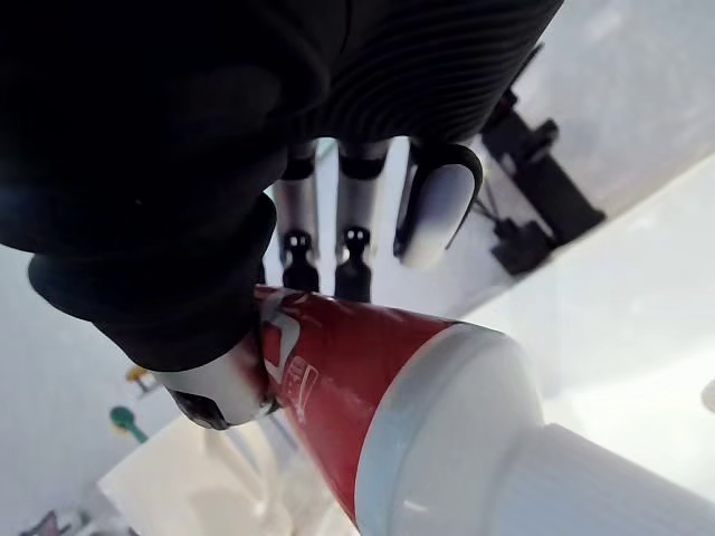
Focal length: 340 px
As seen in the photo, which lies farther from the camera: the point at (217, 341) or the point at (622, 97)?
[A] the point at (622, 97)
[B] the point at (217, 341)
[A]
As seen in the photo, which lies farther from the camera: the point at (657, 271) or the point at (359, 413)?
[A] the point at (359, 413)
[B] the point at (657, 271)
[B]
distance camera the point at (413, 190)
[A] 0.363 m
[B] 0.094 m
[C] 0.185 m
[D] 0.711 m
[B]
Determine whether the point at (53, 319) or the point at (600, 96) is closer to the camera.
[A] the point at (53, 319)
[B] the point at (600, 96)
[B]
Measure how far the point at (413, 190) and the point at (217, 341) are from each other.
[A] 0.065 m
[B] 0.032 m
[A]
